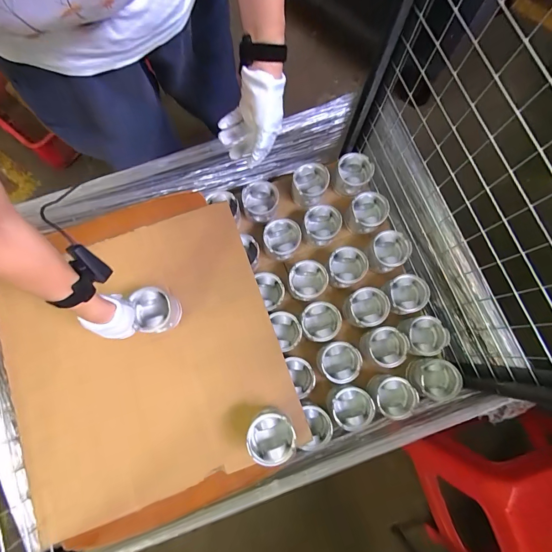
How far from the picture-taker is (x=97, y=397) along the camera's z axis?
0.730 metres

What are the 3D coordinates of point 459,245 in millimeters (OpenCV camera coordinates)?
(372, -61, 688)

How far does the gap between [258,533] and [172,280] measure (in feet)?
2.818

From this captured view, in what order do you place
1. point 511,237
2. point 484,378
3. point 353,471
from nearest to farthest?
point 511,237
point 484,378
point 353,471

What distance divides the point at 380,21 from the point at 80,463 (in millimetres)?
1477

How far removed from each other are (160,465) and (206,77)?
78.1 centimetres

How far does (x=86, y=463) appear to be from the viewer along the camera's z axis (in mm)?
686

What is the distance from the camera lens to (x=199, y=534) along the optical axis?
1044mm

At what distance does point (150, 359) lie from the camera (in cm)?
77.4

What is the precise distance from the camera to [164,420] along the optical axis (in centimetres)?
73.9

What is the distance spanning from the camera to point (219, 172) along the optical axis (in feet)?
2.785

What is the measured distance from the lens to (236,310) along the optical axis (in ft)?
2.521

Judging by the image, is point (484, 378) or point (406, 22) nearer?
point (406, 22)

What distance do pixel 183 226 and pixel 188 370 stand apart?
33.4 centimetres

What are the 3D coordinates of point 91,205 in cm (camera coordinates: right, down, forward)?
(-42.4, -16.0, 77.9)

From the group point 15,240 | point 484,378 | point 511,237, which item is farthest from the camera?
point 484,378

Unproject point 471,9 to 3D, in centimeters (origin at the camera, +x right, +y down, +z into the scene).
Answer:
(26.9, -36.6, 46.7)

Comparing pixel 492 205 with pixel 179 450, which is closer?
pixel 492 205

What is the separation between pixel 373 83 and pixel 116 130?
515 millimetres

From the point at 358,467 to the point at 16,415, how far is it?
36.49 inches

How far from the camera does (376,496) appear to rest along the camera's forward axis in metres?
1.018

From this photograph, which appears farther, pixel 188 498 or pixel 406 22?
pixel 188 498

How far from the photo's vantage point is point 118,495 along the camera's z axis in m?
0.676
